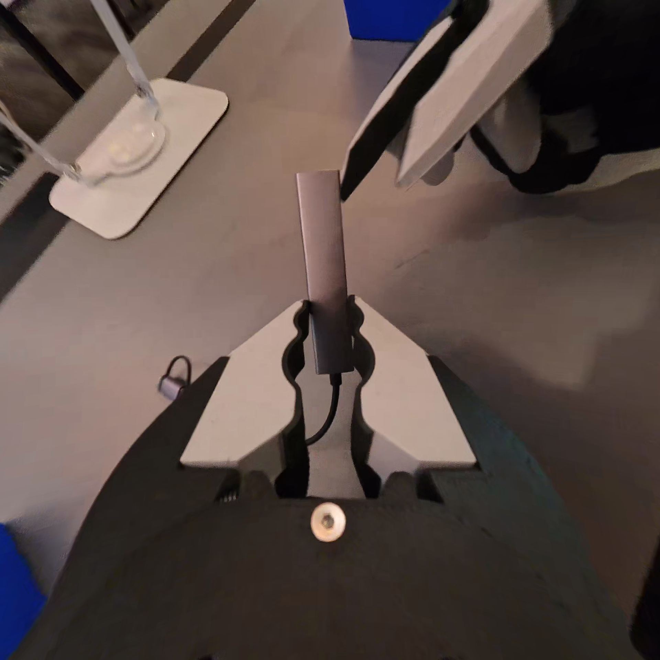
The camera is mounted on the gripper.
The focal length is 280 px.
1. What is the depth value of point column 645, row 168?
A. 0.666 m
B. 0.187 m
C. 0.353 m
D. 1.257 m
B
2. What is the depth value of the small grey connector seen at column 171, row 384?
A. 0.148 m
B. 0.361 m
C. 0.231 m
C
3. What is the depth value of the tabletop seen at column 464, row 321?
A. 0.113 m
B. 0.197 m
B
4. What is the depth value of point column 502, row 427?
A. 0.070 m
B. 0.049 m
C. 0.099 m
A
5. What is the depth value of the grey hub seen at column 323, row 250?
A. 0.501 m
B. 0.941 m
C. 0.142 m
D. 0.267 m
C
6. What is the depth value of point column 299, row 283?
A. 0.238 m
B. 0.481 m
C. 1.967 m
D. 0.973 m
A
